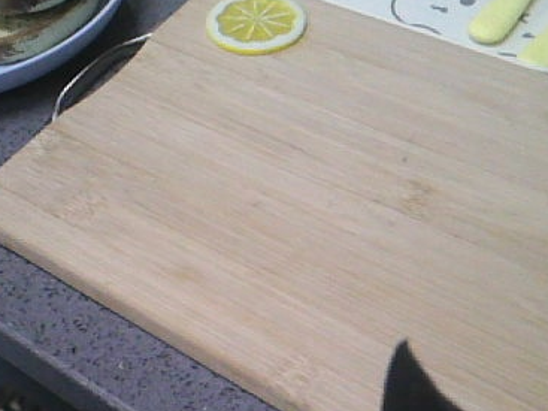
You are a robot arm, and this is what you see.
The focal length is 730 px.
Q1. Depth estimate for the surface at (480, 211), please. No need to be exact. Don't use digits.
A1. Fourteen inches.

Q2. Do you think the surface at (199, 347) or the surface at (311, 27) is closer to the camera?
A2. The surface at (199, 347).

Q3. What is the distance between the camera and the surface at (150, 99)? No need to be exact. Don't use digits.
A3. Sixteen inches.

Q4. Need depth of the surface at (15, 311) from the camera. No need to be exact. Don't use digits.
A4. Thirteen inches.

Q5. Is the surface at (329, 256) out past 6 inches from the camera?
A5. Yes.

